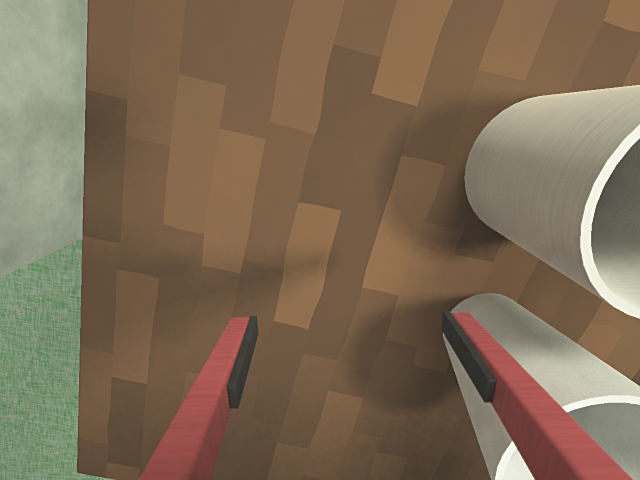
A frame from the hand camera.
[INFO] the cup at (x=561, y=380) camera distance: 130 mm
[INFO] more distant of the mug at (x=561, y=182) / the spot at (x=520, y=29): the spot at (x=520, y=29)
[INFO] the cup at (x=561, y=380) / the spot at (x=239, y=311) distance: 165 mm
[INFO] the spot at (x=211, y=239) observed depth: 202 mm
